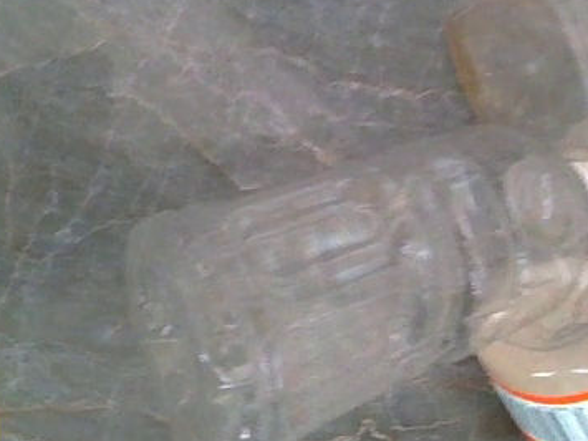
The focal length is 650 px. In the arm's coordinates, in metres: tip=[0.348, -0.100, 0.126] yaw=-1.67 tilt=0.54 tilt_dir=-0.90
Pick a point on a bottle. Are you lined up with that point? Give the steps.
Bottle: at (285, 304)
Spot straight below the gripper: (228, 294)
Gap right in the image ≈ 0.013 m
Gap up in the image ≈ -0.005 m
Image right, in the arm's axes = (cos(yaw), sin(yaw)) = (cos(-1.67), sin(-1.67)) = (-0.099, -0.995)
Image up, in the arm's axes = (-sin(yaw), cos(yaw)) = (0.995, -0.099)
Move = gap right × image right + gap up × image up = 0.013 × (-0.099, -0.995) + (-0.005) × (0.995, -0.099) = (-0.006, -0.012) m
Goal = tip + move = (0.348, -0.100) + (-0.006, -0.012) = (0.342, -0.112) m
Length of the move = √((-0.006)² + (-0.012)²) = 0.013 m
Lined up (within 0.02 m)? 0.013 < 0.02, so yes
